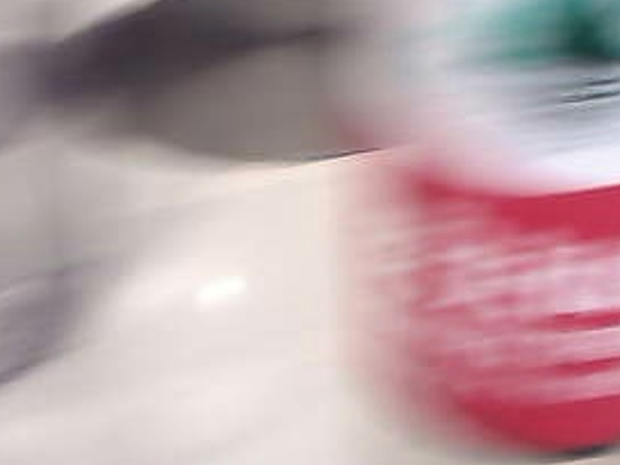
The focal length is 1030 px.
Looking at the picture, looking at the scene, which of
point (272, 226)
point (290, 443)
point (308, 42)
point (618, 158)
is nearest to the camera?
point (618, 158)

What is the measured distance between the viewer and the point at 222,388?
0.241 metres

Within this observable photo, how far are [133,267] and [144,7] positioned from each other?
179 millimetres

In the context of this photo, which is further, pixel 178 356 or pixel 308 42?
pixel 308 42

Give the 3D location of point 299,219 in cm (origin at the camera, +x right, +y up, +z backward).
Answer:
(-0.3, 0.4, -29.2)

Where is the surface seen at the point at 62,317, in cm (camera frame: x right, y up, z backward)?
(-6.2, -2.1, -26.5)

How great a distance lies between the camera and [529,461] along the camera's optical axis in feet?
0.716

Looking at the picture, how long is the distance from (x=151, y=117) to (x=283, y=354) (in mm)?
127

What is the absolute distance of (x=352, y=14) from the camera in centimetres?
40.4

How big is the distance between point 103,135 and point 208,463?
0.483 feet

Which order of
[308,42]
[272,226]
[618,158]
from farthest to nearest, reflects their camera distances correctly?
[308,42] → [272,226] → [618,158]

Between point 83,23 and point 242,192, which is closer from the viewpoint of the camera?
point 242,192

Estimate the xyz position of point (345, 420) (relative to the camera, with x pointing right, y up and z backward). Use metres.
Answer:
(0.008, -0.040, -0.230)

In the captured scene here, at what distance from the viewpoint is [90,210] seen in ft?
0.998

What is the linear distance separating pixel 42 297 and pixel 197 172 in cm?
6.8

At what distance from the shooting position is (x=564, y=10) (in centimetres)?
12.4

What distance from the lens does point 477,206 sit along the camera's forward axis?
0.142 metres

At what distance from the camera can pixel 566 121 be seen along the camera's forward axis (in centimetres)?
13.3

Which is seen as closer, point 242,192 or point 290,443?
point 290,443

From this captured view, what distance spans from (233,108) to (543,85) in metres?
0.225

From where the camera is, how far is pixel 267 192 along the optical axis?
30.4cm

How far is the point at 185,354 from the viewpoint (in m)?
0.251

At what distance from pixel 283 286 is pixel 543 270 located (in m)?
0.129
